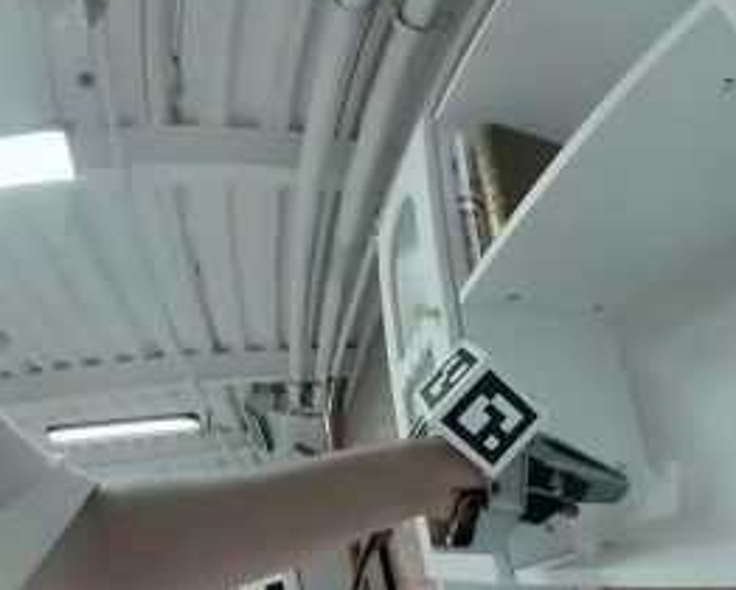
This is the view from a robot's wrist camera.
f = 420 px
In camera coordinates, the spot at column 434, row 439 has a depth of 0.34 meters.
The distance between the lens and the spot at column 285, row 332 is 3.42 meters.
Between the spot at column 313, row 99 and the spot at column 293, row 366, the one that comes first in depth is the spot at column 313, row 99.
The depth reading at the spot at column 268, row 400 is 4.01 meters.
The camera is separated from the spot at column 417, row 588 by 1.81 meters.
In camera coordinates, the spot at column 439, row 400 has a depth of 0.31 meters.
